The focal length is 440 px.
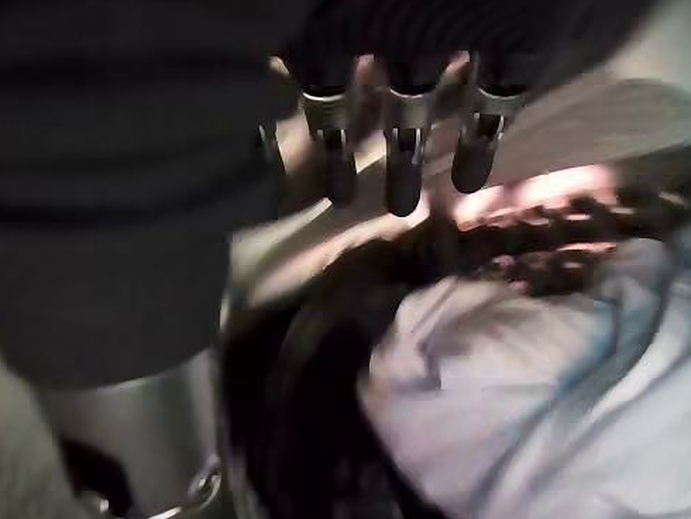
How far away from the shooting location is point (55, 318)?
0.061 meters

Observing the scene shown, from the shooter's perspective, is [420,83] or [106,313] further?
[420,83]

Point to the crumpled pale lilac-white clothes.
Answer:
(609, 415)

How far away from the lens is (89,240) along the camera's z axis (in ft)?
0.179

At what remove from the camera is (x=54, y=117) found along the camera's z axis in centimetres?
4.7

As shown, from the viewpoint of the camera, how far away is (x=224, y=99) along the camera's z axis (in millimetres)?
54

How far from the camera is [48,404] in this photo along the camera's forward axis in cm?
7.4

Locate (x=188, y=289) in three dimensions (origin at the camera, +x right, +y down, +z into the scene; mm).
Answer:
(-24, 5, 68)

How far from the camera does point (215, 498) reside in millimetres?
92

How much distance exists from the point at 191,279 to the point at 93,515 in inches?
2.41

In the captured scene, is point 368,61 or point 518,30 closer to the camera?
point 518,30

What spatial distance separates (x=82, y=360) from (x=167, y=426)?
2.1 cm

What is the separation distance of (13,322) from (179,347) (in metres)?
0.022

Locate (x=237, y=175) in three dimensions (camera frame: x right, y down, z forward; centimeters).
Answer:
(-1.5, -1.1, 6.3)

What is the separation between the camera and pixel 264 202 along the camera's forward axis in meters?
0.068

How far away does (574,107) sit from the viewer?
0.182 m

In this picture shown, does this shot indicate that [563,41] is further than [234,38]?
Yes

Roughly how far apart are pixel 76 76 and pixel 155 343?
0.039 m
